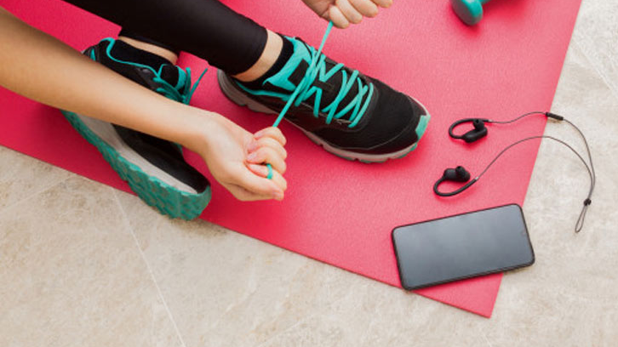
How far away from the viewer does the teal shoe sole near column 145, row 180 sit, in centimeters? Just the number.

86.8

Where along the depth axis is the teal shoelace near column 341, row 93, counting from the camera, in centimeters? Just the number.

86.7

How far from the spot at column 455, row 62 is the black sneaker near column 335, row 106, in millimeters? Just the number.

179

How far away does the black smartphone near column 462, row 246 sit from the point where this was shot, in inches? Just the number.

35.7

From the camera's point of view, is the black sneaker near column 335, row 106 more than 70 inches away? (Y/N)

N

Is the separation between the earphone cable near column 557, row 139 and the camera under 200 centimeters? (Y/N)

Y

